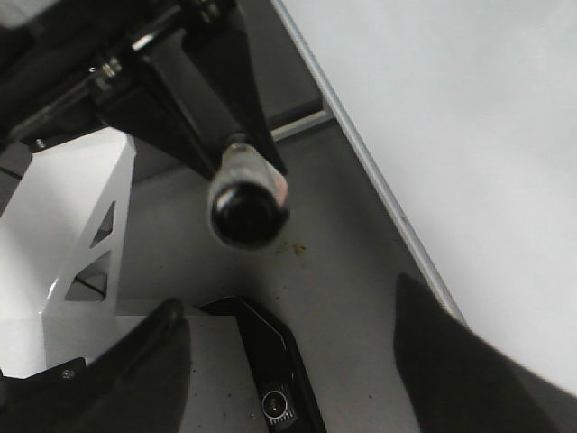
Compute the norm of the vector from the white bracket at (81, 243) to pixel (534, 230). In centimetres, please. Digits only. 42.7
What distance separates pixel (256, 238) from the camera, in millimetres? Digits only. 118
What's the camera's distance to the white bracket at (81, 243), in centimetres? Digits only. 47.3
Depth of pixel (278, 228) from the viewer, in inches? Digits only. 4.8
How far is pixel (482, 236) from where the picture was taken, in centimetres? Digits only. 37.8
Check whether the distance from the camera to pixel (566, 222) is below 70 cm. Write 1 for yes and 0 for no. 1
